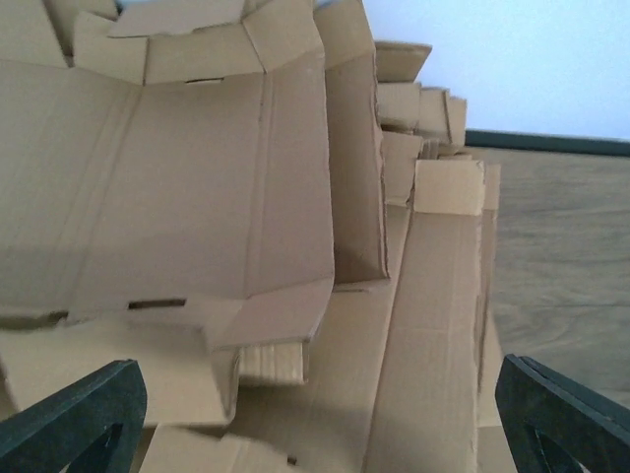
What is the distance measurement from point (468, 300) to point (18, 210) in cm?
26.0

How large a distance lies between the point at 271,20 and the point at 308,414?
25.5cm

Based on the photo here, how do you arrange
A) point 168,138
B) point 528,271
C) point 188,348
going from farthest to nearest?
point 528,271, point 168,138, point 188,348

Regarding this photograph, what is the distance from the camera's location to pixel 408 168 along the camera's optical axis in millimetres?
267

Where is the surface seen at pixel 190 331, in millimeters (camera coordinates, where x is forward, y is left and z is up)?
(141, 47, -34)

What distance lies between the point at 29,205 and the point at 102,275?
0.215ft

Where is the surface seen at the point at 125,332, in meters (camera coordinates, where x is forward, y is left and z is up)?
(0.143, 0.072, -0.035)

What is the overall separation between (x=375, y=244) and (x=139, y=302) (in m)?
0.13

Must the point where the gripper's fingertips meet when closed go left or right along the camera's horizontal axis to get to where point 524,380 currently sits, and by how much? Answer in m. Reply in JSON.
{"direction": "right", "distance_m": 0.044}

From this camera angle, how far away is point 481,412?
11.83 inches

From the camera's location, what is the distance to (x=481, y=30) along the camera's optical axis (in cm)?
31.6

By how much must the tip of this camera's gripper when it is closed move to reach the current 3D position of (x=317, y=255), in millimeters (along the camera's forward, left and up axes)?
(90, 1, 27)

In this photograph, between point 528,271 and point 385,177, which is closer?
point 385,177

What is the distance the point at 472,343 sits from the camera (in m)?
0.21

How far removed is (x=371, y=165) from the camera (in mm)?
244

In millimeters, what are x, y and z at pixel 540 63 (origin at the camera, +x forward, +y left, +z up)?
(349, -203, 161)

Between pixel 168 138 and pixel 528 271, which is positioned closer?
pixel 168 138

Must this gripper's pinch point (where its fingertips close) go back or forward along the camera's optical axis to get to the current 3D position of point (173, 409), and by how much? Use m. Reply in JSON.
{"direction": "forward", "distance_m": 0.064}

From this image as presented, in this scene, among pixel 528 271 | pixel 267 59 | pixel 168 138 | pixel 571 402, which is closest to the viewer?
pixel 571 402

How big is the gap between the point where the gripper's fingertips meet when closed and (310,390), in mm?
106

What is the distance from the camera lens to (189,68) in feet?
0.92

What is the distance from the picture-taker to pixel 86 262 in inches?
7.93

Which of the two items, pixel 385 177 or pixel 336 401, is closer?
pixel 336 401

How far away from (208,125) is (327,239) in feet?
0.43

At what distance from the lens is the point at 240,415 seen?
0.18 meters

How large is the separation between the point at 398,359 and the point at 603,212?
13.53 inches

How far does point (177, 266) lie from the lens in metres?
0.20
